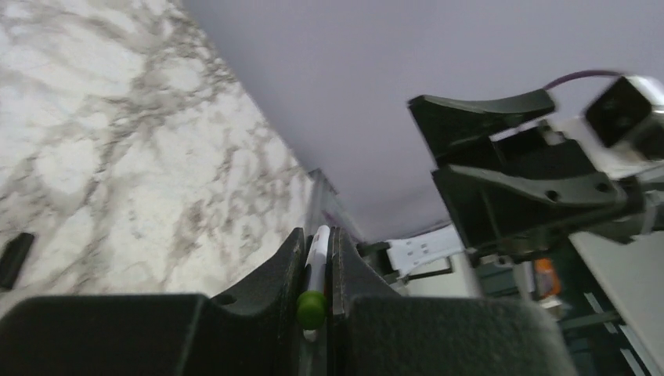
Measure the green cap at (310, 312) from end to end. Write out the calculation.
Physical size ~ 1.0 cm
Edge pixels: (310, 329), (312, 290)
Size in the image = sqrt((312 - 310)**2 + (329 - 290)**2) = 39 px
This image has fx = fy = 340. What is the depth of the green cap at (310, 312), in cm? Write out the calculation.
Depth = focal length * physical size / size in the image = 340 * 1.0 / 39 = 8.7 cm
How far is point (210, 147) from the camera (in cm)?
49.1
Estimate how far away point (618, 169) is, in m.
0.242
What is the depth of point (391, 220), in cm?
90.5
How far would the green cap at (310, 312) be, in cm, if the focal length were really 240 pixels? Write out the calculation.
Depth = focal length * physical size / size in the image = 240 * 1.0 / 39 = 6.2 cm
